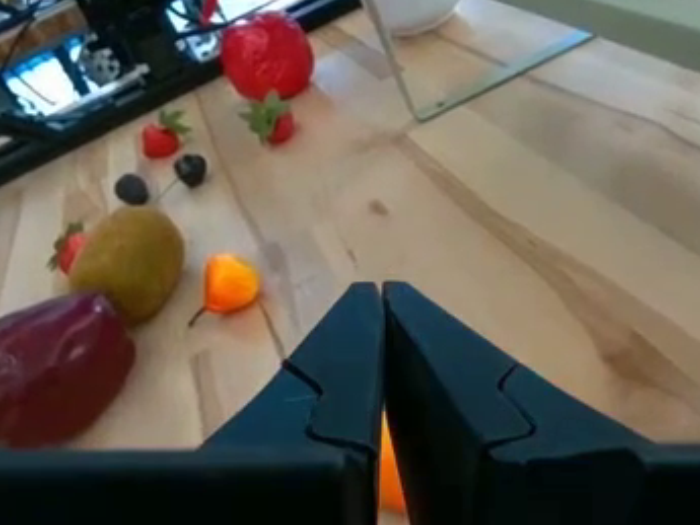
With columns numbered from the left edge, is the column shift that would bring the dark round fruit seen at x=132, y=187 to the centre positive or negative? Positive.
Is the x-value of the dark round fruit seen at x=132, y=187 larger than that of the strawberry seen at x=266, y=116 in the image? No.
